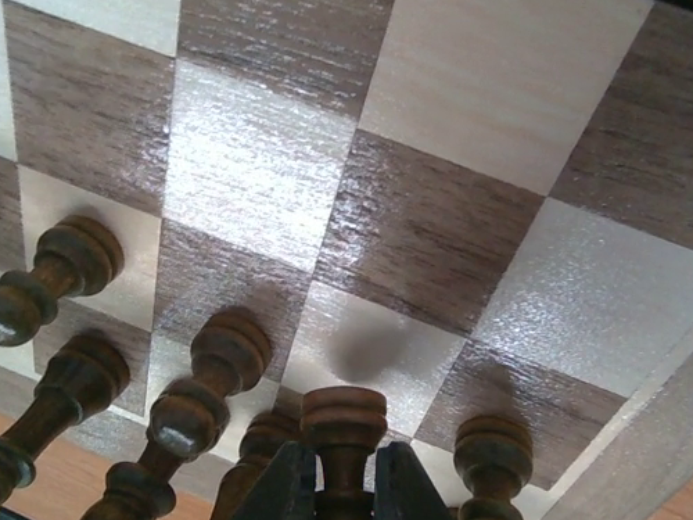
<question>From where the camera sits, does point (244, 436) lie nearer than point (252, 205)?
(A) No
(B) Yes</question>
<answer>A</answer>
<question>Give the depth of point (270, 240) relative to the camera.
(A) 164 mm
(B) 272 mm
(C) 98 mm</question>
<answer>C</answer>
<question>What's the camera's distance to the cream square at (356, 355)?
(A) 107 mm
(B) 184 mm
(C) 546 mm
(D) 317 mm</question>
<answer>A</answer>
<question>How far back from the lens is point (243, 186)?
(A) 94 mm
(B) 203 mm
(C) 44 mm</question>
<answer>A</answer>
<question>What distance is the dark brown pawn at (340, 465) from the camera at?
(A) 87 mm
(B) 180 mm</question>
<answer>A</answer>
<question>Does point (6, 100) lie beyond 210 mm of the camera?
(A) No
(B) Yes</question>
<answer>A</answer>
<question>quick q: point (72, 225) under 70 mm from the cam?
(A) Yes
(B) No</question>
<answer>B</answer>
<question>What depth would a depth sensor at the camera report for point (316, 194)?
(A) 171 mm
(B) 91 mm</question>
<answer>B</answer>
